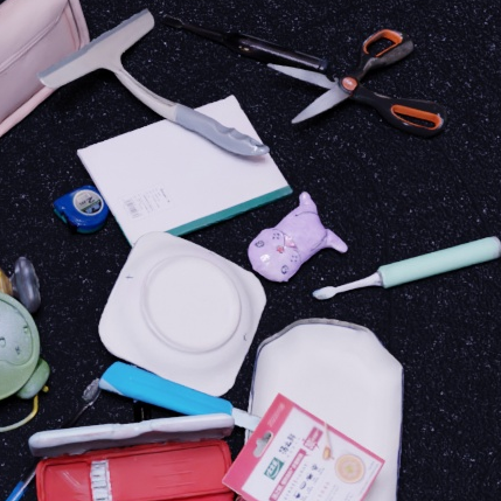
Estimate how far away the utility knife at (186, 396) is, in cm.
111.6
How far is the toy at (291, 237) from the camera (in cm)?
120.7
